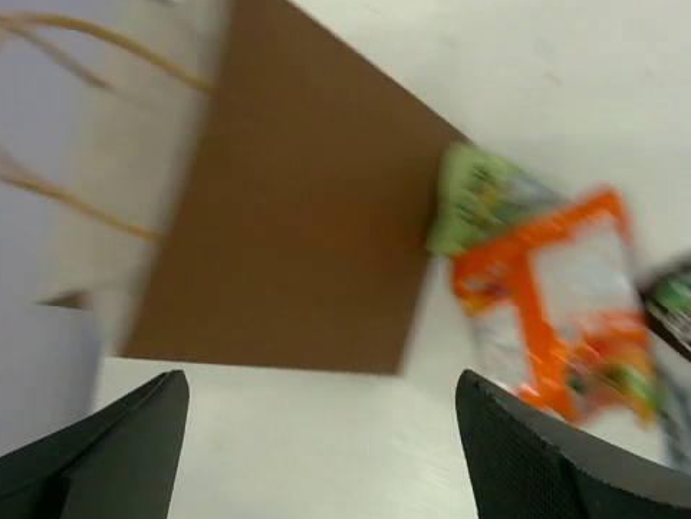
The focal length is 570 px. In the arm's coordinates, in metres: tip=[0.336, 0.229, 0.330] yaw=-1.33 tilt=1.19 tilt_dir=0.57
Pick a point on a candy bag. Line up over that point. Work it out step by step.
Candy bag: pixel (546, 291)
Spot straight below the gripper: (595, 397)
Gap right in the picture ≈ -0.026 m
Gap up in the picture ≈ 0.074 m
Picture right, in the arm's axes = (cos(yaw), sin(yaw)) = (cos(-1.33), sin(-1.33)) = (0.238, -0.971)
Picture up, in the arm's axes = (-sin(yaw), cos(yaw)) = (0.971, 0.238)
Move = gap right × picture right + gap up × picture up = -0.026 × (0.238, -0.971) + 0.074 × (0.971, 0.238) = (0.066, 0.043) m
Goal = tip + move = (0.336, 0.229) + (0.066, 0.043) = (0.402, 0.272) m
Length of the move = √(0.066² + 0.043²) = 0.079 m
Lined up to begin with (within 0.02 m)? 0.079 ≥ 0.02, so no
